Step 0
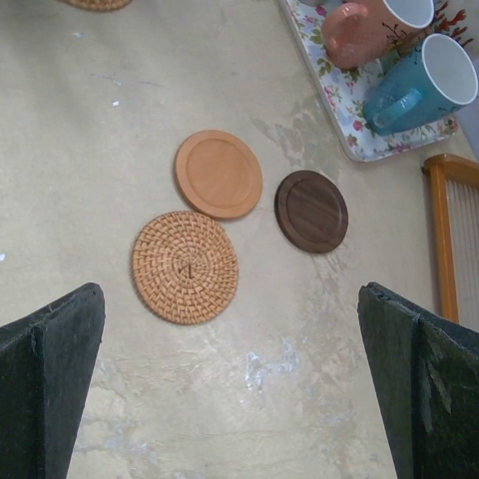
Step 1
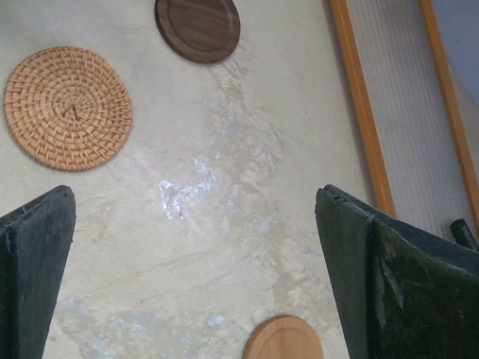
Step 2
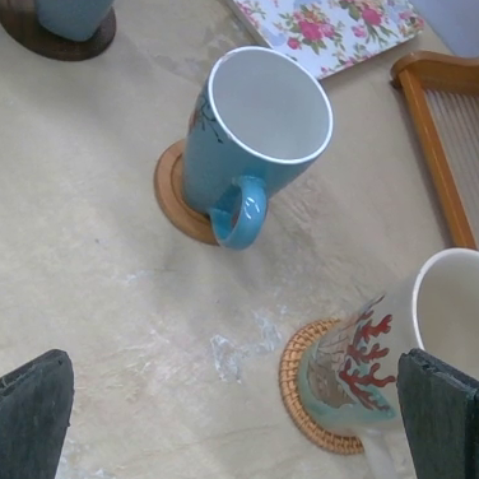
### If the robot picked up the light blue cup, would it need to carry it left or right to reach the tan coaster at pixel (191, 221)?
left

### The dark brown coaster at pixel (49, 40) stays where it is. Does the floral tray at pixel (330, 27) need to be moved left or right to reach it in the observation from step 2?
left

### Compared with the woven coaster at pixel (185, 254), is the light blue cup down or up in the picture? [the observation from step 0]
up

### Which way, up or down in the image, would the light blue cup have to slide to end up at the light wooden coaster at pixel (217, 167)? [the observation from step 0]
down

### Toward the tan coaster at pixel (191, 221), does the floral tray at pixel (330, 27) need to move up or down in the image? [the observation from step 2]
down

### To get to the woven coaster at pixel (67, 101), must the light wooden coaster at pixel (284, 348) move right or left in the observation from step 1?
left

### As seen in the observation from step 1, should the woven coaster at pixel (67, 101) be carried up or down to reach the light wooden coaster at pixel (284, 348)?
down

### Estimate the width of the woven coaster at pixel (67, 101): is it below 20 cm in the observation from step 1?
yes

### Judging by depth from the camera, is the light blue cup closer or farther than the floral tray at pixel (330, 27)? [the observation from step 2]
closer

